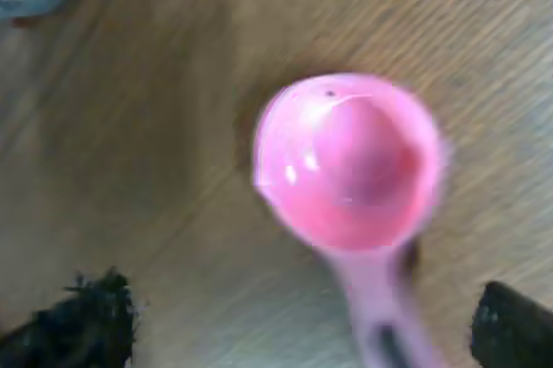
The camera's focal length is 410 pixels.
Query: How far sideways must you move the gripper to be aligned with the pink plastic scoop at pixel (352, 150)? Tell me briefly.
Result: 1.2 centimeters to the right, more or less.
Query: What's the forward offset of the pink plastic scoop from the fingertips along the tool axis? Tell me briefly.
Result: Roughly 2.9 centimeters.
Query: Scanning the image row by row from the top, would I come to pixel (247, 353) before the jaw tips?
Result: No.
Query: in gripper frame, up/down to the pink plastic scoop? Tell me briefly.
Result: You need 2.5 centimeters up.
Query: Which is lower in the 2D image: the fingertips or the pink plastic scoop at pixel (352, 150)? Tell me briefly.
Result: In the 2D image, the fingertips appear lower than the pink plastic scoop at pixel (352, 150).
